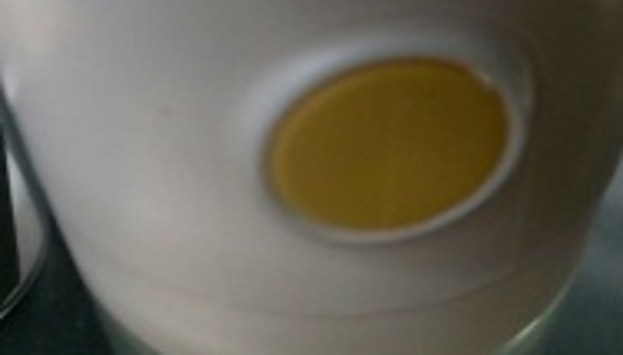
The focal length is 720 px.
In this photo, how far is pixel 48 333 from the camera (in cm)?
16.2

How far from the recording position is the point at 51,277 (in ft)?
0.564

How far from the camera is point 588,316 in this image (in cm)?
16.7

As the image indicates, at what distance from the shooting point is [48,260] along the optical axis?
176mm

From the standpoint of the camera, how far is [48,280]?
17.2 centimetres

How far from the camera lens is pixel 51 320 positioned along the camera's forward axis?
16.5 centimetres
